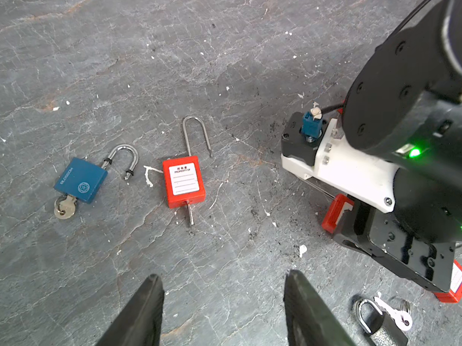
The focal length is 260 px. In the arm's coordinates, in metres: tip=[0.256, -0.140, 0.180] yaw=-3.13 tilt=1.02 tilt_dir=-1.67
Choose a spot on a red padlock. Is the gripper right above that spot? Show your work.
Red padlock: at (183, 178)
Where the gripper would land: (192, 303)
Offset right in the image ≈ -0.016 m
Offset up in the image ≈ 0.107 m
Image right, in the arm's axes = (cos(yaw), sin(yaw)) = (cos(-3.13), sin(-3.13)) = (-1.000, -0.012)
Image up, in the arm's axes = (-sin(yaw), cos(yaw)) = (0.012, -1.000)
Move = offset right × image right + offset up × image up = -0.016 × (-1.000, -0.012) + 0.107 × (0.012, -1.000) = (0.017, -0.107) m
New position = tip + move = (0.256, -0.140) + (0.017, -0.107) = (0.273, -0.247) m
Length of the move = √(0.017² + (-0.107)²) = 0.108 m
Lined up (within 0.02 m)? 0.108 ≥ 0.02, so no
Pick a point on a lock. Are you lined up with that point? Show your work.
Lock: at (388, 337)
Where the gripper would land: (192, 303)
Offset right in the image ≈ 0.187 m
Offset up in the image ≈ -0.028 m
Image right, in the arm's axes = (cos(yaw), sin(yaw)) = (cos(-3.13), sin(-3.13)) = (-1.000, -0.012)
Image up, in the arm's axes = (-sin(yaw), cos(yaw)) = (0.012, -1.000)
Move = offset right × image right + offset up × image up = 0.187 × (-1.000, -0.012) + (-0.028) × (0.012, -1.000) = (-0.187, 0.026) m
New position = tip + move = (0.256, -0.140) + (-0.187, 0.026) = (0.069, -0.114) m
Length of the move = √((-0.187)² + 0.026²) = 0.189 m
Lined up (within 0.02 m)? 0.189 ≥ 0.02, so no
